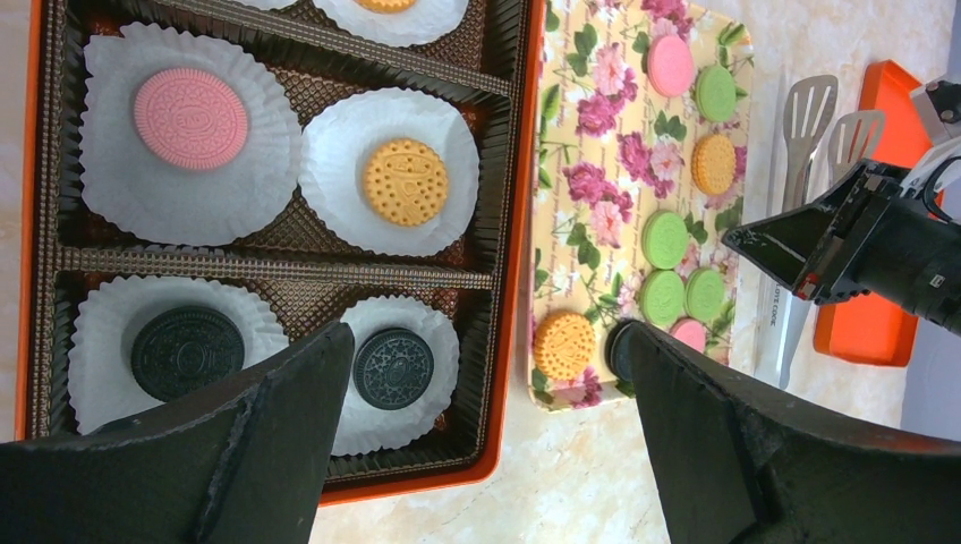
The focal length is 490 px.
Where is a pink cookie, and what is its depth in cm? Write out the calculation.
Position in the image: (188, 108)
Edge pixels: (175, 165), (206, 72)
Size in the image = √((206 − 175)² + (165 − 72)²) = 98 px
Real size ≈ 4.5 cm
Depth = focal length × real size / size in the image = 490 × 4.5 / 98 = 22.5 cm
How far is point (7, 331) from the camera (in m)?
0.208
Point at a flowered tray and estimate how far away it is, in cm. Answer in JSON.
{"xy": [619, 135], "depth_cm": 35.7}
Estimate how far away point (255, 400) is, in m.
0.089
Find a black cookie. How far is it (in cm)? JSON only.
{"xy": [188, 345], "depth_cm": 22.6}
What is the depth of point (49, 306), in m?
0.176
